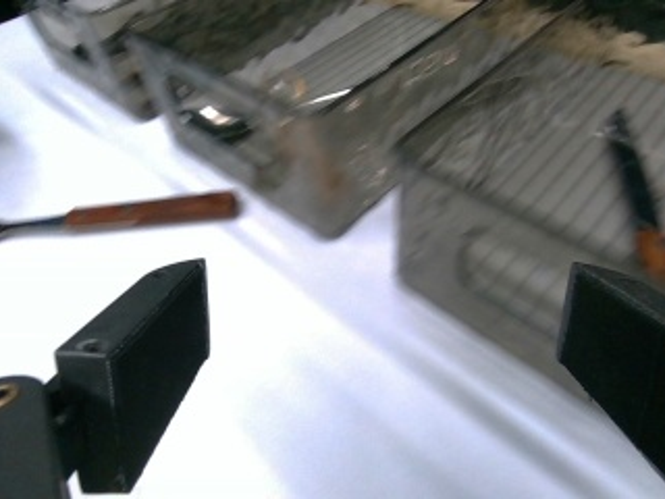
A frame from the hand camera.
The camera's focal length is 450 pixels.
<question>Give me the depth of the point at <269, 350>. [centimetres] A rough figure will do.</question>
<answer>about 20 cm</answer>
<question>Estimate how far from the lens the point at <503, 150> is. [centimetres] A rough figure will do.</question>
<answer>about 25 cm</answer>
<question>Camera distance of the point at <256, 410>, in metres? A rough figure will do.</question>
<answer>about 0.18 m</answer>
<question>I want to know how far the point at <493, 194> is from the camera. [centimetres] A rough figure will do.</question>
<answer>about 24 cm</answer>
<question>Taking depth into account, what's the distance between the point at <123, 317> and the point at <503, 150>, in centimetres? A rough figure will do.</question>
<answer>about 23 cm</answer>
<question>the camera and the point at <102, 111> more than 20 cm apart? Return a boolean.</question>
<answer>true</answer>
